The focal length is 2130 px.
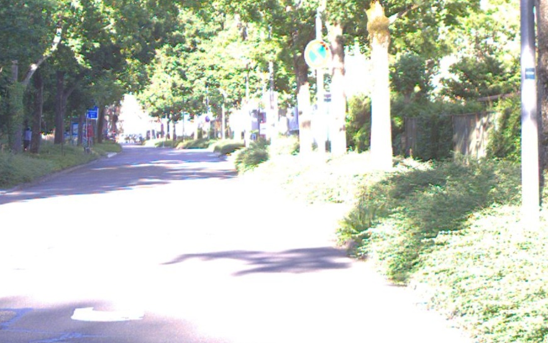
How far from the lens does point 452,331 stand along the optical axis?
15.6 m

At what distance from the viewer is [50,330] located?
15617mm

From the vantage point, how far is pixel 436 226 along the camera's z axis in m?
20.8

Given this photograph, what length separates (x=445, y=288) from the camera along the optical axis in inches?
685

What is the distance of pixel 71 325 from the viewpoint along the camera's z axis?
16057 mm

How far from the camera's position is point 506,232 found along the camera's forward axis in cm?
1691

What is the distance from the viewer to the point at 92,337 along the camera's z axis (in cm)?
1520

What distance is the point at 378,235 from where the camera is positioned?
25799 millimetres

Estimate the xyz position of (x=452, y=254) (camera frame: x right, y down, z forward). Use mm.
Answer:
(1634, 755, 19643)

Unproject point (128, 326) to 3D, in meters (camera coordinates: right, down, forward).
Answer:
(-1.10, 1.16, 16.05)

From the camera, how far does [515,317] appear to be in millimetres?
14343

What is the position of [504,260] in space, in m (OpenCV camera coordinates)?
(1.70, 0.66, 15.89)
